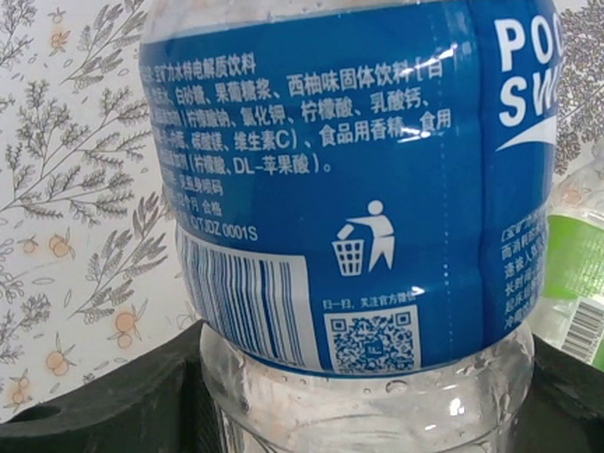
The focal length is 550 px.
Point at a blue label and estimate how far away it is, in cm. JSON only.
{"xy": [355, 158], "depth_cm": 6.5}
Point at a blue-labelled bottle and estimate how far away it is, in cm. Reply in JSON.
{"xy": [350, 66], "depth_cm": 6.2}
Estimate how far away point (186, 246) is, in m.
0.082
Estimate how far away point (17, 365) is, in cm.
32.4
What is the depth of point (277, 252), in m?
0.070
